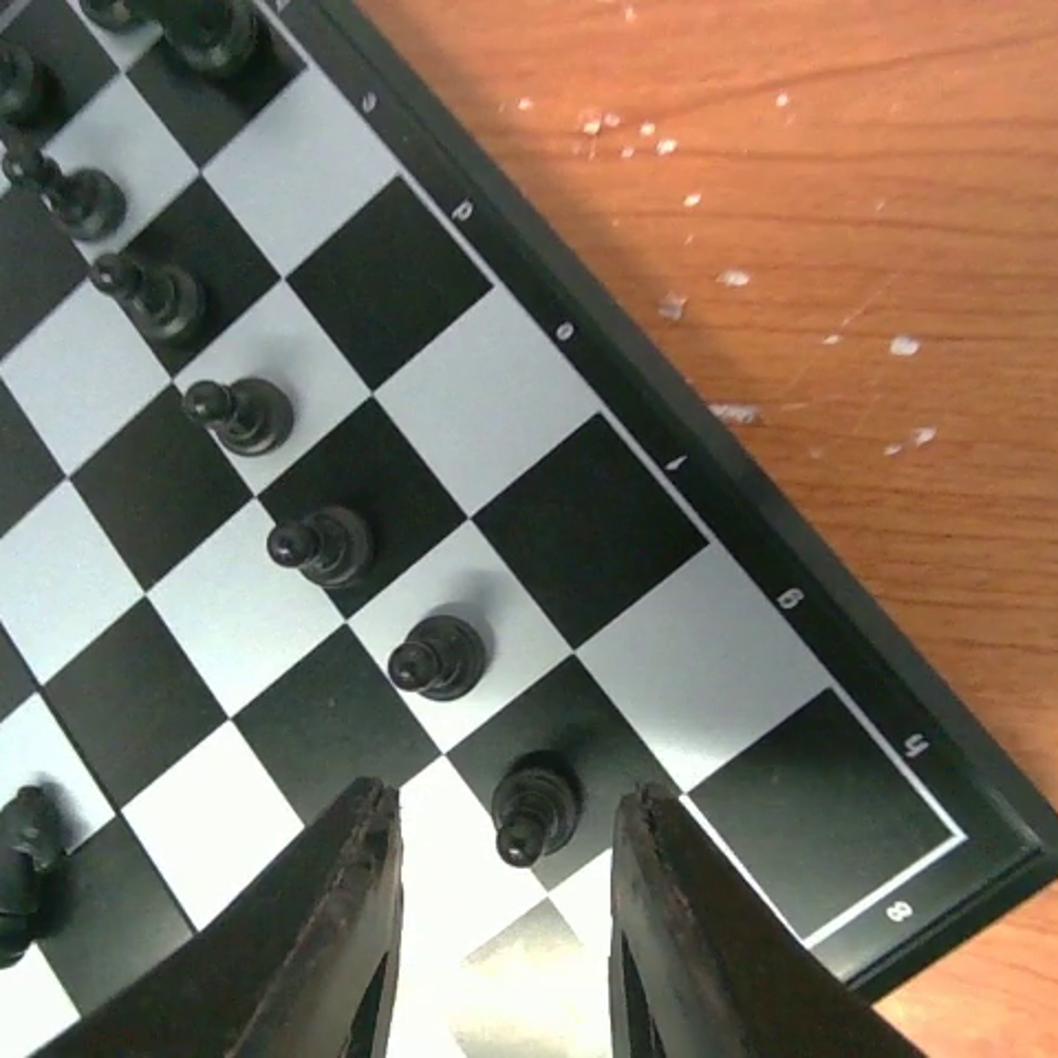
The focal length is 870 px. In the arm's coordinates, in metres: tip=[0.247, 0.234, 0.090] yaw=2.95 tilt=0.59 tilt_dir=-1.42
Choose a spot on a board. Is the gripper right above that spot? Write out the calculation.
Board: pixel (47, 600)
Going straight down, the gripper lands at: (595, 728)
Error right in the picture ≈ -0.117 m
Error up in the picture ≈ 0.023 m
Picture right, in the arm's axes = (cos(yaw), sin(yaw)) = (cos(2.95), sin(2.95)) = (-0.982, 0.190)
Picture up, in the arm's axes = (-sin(yaw), cos(yaw)) = (-0.190, -0.982)
Move = error right × picture right + error up × picture up = -0.117 × (-0.982, 0.190) + 0.023 × (-0.190, -0.982) = (0.111, -0.045) m
Target = tip + move = (0.247, 0.234) + (0.111, -0.045) = (0.358, 0.189) m
Distance to move = √(0.111² + (-0.045)²) = 0.120 m
Lined up (within 0.02 m)? 0.120 ≥ 0.02, so no
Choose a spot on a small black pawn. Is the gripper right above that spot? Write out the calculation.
Small black pawn: pixel (439, 662)
Going straight down, the gripper lands at: (595, 728)
Error right in the picture ≈ -0.024 m
Error up in the picture ≈ 0.014 m
Picture right, in the arm's axes = (cos(yaw), sin(yaw)) = (cos(2.95), sin(2.95)) = (-0.982, 0.190)
Picture up, in the arm's axes = (-sin(yaw), cos(yaw)) = (-0.190, -0.982)
Move = error right × picture right + error up × picture up = -0.024 × (-0.982, 0.190) + 0.014 × (-0.190, -0.982) = (0.021, -0.018) m
Target = tip + move = (0.247, 0.234) + (0.021, -0.018) = (0.268, 0.216) m
Distance to move = √(0.021² + (-0.018)²) = 0.028 m
Lined up (within 0.02 m)? 0.028 ≥ 0.02, so no
